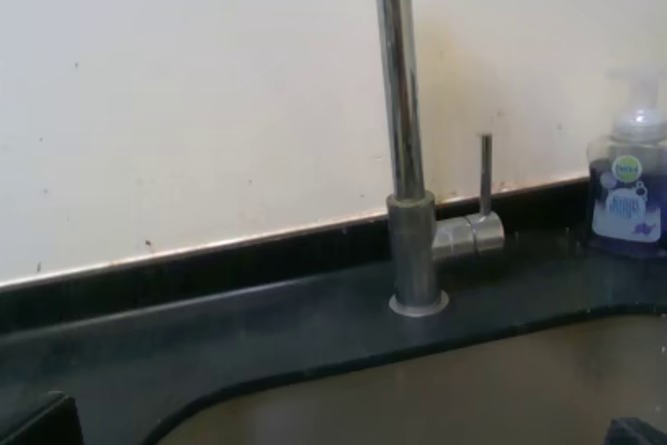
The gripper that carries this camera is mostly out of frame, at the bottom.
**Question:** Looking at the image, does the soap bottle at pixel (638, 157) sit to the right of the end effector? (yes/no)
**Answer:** Yes

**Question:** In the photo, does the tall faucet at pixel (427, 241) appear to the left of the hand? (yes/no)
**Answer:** No

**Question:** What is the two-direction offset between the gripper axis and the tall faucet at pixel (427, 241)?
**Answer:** Right: 63 mm, then down: 118 mm

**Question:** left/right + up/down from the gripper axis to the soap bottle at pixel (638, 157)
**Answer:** Right: 247 mm, then down: 72 mm

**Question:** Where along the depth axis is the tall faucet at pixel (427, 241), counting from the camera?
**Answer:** Approximately 417 mm

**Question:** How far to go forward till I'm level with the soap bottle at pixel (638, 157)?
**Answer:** Approximately 369 mm

